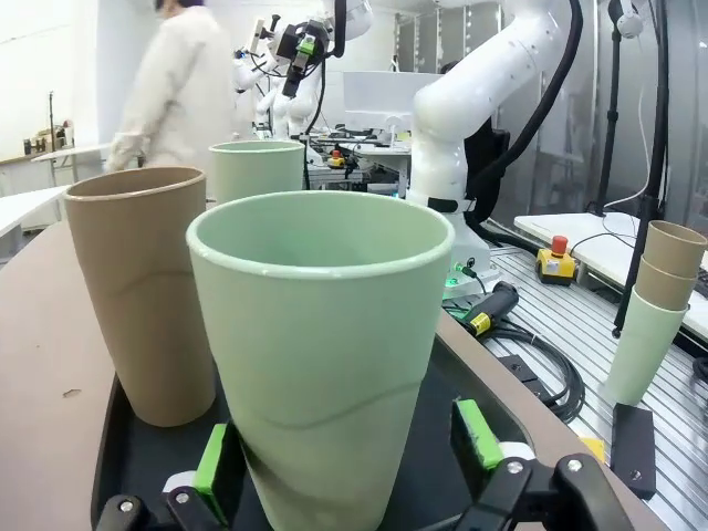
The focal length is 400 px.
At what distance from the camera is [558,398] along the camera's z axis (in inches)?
17.52

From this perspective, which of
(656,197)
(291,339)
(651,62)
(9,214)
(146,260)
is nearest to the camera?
(291,339)

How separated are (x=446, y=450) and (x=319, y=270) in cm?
19.4

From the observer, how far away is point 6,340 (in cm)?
30.3

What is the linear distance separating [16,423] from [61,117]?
4.435 meters

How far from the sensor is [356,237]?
17.1cm

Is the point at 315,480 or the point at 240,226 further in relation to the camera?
the point at 240,226

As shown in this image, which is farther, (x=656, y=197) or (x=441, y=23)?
(x=441, y=23)

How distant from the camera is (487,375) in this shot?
30.5 centimetres

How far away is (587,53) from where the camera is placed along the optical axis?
2211mm

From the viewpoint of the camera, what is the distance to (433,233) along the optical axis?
0.141 metres

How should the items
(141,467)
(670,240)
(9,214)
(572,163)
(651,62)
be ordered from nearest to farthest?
(141,467), (670,240), (9,214), (651,62), (572,163)

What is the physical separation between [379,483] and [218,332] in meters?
0.093

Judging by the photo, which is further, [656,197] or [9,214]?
[9,214]

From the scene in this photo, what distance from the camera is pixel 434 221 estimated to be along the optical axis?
140 millimetres

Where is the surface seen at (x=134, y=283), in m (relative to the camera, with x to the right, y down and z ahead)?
(-0.108, 0.005, 0.183)

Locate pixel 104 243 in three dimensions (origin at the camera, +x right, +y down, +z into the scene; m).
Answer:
(-0.119, -0.014, 0.171)

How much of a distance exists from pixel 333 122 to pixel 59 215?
2827 millimetres

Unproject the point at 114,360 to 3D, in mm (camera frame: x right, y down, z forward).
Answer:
(-146, 54, 216)

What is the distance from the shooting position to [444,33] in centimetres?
347.7

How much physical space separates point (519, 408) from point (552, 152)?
3.125 metres

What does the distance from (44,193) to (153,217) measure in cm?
139.8

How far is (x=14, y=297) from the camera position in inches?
15.17
